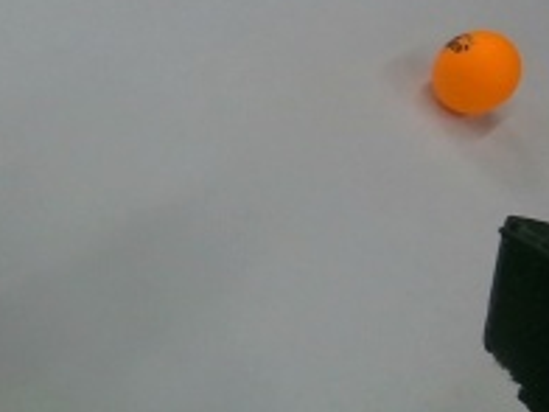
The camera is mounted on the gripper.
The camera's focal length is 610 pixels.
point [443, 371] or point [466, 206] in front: point [443, 371]
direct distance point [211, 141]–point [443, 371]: 13.2 cm
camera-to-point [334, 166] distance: 28.5 cm
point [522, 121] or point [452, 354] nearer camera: point [452, 354]
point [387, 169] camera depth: 29.3 cm
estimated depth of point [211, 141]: 27.2 cm
